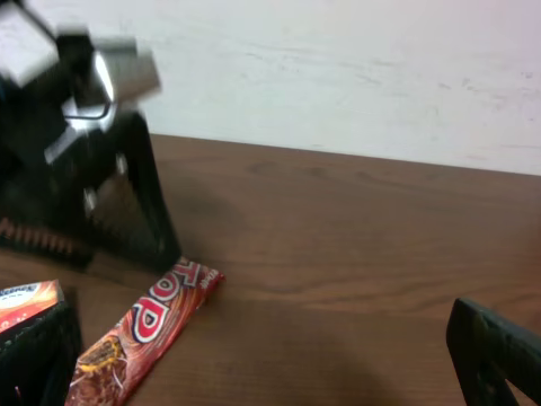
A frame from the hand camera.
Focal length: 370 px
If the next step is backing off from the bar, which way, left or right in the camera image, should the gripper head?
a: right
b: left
a: right
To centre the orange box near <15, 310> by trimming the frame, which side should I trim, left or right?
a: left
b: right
b: right
